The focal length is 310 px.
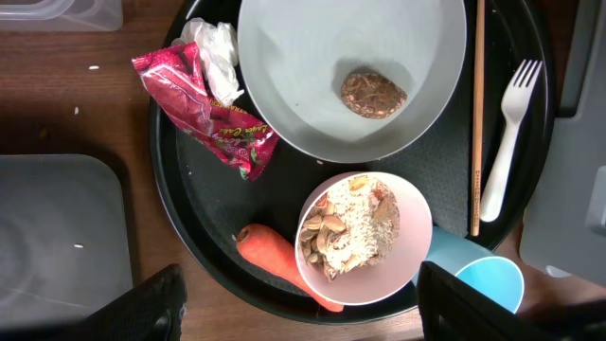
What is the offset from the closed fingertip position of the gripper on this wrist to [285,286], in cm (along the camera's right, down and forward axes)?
(-1.7, 8.0, 20.3)

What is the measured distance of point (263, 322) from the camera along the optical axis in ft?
1.02

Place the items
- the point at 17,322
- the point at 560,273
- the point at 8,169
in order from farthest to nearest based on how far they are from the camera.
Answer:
the point at 560,273, the point at 17,322, the point at 8,169

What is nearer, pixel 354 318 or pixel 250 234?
pixel 250 234

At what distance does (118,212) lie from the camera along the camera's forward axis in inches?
10.02

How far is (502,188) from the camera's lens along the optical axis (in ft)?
1.02

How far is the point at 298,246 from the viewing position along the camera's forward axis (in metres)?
0.25

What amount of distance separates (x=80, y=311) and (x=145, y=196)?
0.12 meters

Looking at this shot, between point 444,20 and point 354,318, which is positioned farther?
point 354,318

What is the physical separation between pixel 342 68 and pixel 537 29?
179 mm

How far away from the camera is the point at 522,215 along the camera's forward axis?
12.46 inches

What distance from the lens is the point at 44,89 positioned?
225 millimetres

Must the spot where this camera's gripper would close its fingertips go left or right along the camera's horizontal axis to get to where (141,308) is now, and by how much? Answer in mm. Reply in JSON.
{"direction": "left", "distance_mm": 37}

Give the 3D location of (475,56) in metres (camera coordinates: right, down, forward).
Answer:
(0.156, -0.103, 0.278)

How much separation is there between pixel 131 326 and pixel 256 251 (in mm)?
187

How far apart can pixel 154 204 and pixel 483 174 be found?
31.6cm

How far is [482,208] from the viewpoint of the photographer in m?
0.32

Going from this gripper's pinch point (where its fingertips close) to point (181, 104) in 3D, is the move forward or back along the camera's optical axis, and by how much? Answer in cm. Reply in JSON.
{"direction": "forward", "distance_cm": 12.1}

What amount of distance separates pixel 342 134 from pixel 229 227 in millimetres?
131

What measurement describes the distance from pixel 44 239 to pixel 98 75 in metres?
0.14

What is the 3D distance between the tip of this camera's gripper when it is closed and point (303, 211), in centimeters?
15.9

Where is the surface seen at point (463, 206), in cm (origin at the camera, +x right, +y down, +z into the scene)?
(16.6, 3.9, 31.9)

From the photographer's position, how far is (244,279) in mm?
283

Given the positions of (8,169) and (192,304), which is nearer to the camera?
(8,169)

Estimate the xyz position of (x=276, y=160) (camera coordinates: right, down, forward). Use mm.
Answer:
(-25, -8, 270)

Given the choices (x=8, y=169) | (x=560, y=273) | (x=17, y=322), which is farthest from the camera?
(x=560, y=273)

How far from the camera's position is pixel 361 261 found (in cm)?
27.9
